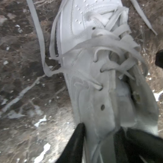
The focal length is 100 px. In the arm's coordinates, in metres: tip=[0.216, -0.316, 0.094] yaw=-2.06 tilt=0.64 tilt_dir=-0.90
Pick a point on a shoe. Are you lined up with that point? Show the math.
Shoe: at (95, 59)
Where the gripper would land if lowered vertically: (83, 106)
Error right in the image ≈ -0.004 m
Error up in the image ≈ 0.057 m
Image right, in the arm's axes = (cos(yaw), sin(yaw)) = (cos(-2.06), sin(-2.06)) = (-0.470, -0.883)
Image up, in the arm's axes = (-sin(yaw), cos(yaw)) = (0.883, -0.470)
Move = error right × image right + error up × image up = -0.004 × (-0.470, -0.883) + 0.057 × (0.883, -0.470) = (0.052, -0.023) m
Goal = tip + move = (0.216, -0.316) + (0.052, -0.023) = (0.268, -0.339) m
Distance to move = √(0.052² + (-0.023)²) = 0.057 m
Lined up (within 0.02 m)? 0.057 ≥ 0.02, so no
